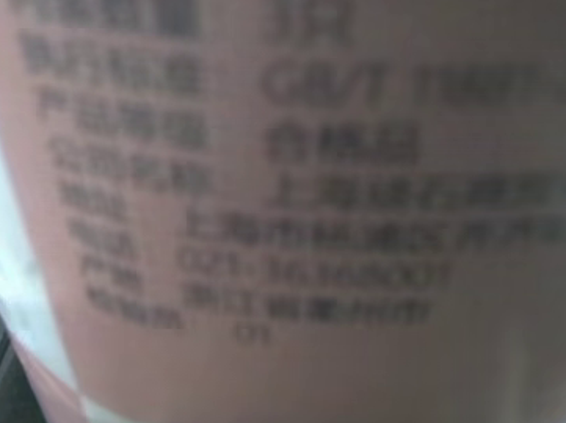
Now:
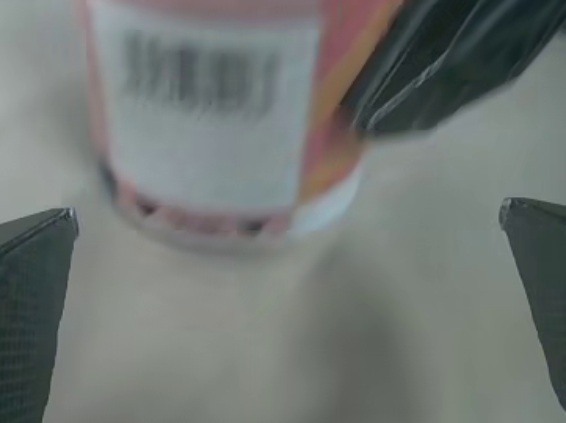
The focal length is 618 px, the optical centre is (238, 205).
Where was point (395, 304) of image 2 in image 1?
out of view
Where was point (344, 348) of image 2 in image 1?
out of view
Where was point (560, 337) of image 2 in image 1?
on the gripper
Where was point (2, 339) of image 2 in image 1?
on the gripper
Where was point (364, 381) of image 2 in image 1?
out of view
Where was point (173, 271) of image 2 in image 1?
out of view
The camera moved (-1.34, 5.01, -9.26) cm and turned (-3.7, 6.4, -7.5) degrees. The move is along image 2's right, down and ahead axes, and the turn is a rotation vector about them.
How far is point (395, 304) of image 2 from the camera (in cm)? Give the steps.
Same point in image 1: out of view, so can't triangulate
Depth by eye ≈ 14.5 cm
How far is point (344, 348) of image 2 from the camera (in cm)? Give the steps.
Same point in image 1: out of view, so can't triangulate
Depth by eye ≈ 13.5 cm
